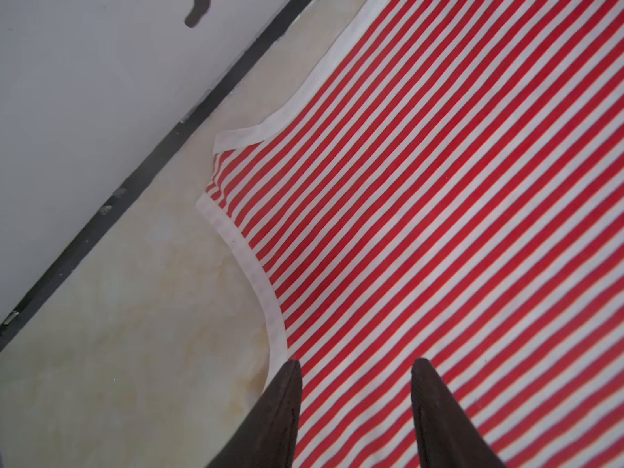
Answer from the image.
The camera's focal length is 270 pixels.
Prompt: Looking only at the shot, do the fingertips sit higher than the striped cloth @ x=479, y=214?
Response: No

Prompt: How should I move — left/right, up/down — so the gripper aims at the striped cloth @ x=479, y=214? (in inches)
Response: Right: 3.0 inches, up: 1.0 inches

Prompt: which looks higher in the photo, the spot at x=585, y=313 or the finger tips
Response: The spot at x=585, y=313

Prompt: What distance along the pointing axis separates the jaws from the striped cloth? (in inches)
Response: 3.2 inches

